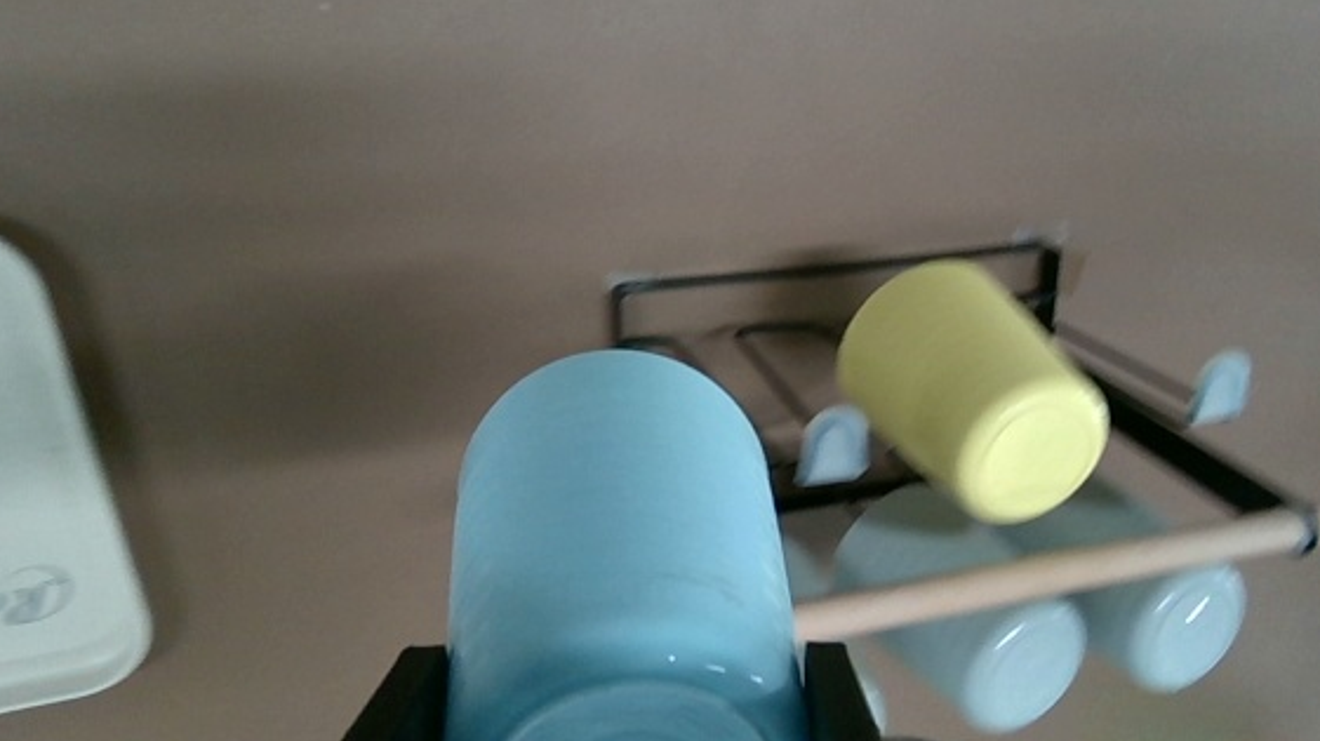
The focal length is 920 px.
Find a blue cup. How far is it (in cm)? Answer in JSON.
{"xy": [612, 626], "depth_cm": 13.1}
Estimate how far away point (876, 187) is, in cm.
43.8
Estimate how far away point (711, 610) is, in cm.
13.6
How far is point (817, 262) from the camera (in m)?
0.444
